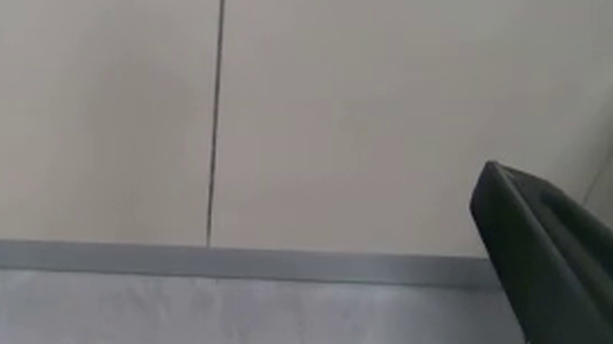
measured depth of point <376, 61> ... 767 millimetres
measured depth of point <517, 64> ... 786 millimetres
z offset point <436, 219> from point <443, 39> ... 160 millimetres
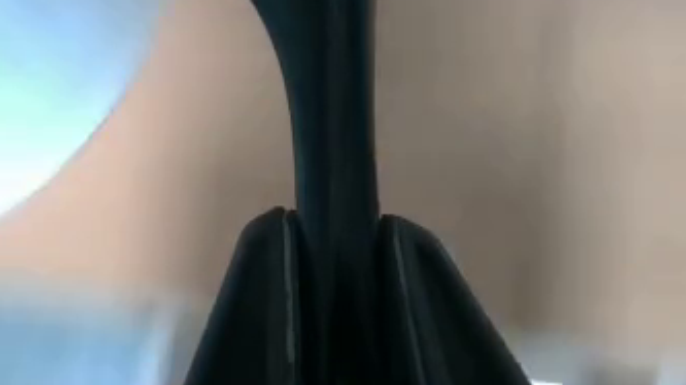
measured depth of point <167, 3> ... 249 millimetres
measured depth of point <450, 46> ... 248 millimetres
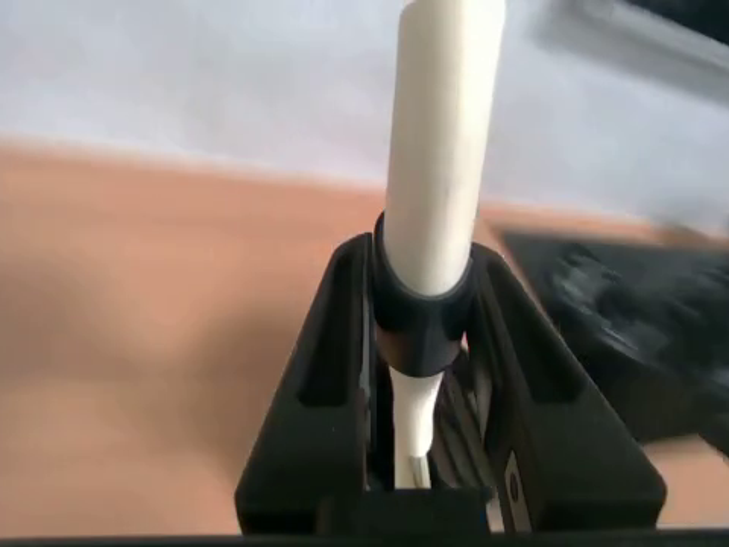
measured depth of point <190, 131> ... 755 millimetres
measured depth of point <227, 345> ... 567 millimetres
